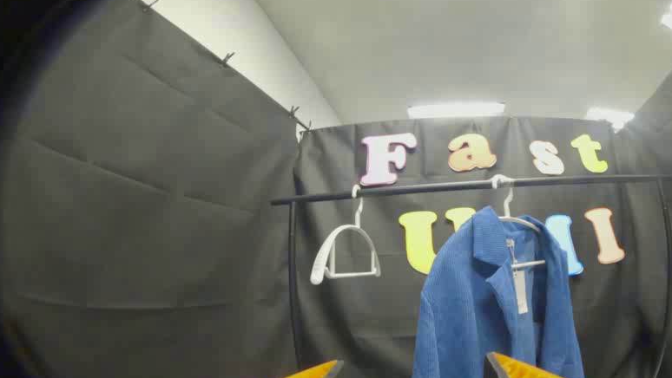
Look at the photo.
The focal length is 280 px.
I'd like to know the distance between the surface at 274,38 and the surface at 593,125.
(A) 296.3 inches
(B) 161.1 inches
(C) 87.6 inches
(C)

I'd like to know the distance between the surface at 227,156 and the surface at 530,142.
(A) 55.9 inches
(B) 120.4 inches
(C) 259.1 inches
(D) 557.6 inches
(A)

I'd like to know the distance between the surface at 550,211 and the surface at 316,50.
(A) 18.7 inches
(B) 85.3 inches
(C) 40.0 inches
(B)

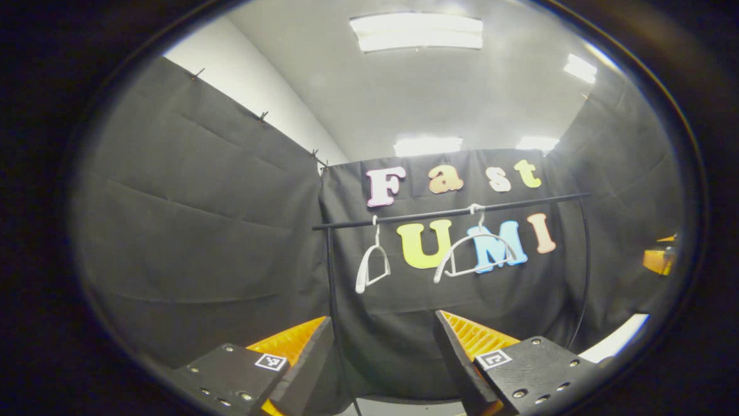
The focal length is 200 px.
I'd like to know the distance between the surface at 515,241 and the surface at 530,173.
(A) 49.1 inches
(B) 14.2 inches
(C) 26.4 inches
(C)

I'd like to know the distance between the surface at 304,171 and the surface at 528,278.
(A) 65.4 inches
(B) 97.3 inches
(A)

I'd like to know the distance between the surface at 294,104 and the surface at 439,136.
(A) 150.6 inches
(B) 81.7 inches
(B)

